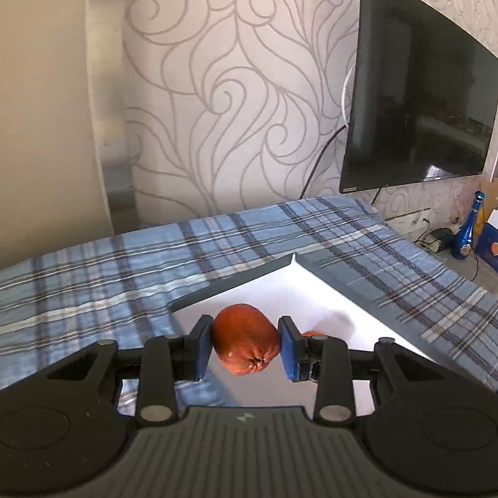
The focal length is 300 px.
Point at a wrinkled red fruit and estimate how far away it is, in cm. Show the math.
Location: (246, 341)
Edges: (219, 312), (266, 366)
Size in pixels = √((266 - 219)² + (366 - 312)²) = 72 px
Actual size ≈ 3.4 cm
Distance from the camera = focal length × actual size / size in pixels = 300 × 3.4 / 72 = 14.2 cm
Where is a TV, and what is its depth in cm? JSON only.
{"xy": [426, 84], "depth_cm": 62.0}
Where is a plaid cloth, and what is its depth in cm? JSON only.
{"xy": [27, 315], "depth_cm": 30.9}
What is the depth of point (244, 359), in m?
0.129
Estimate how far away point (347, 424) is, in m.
0.055
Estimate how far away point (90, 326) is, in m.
0.312
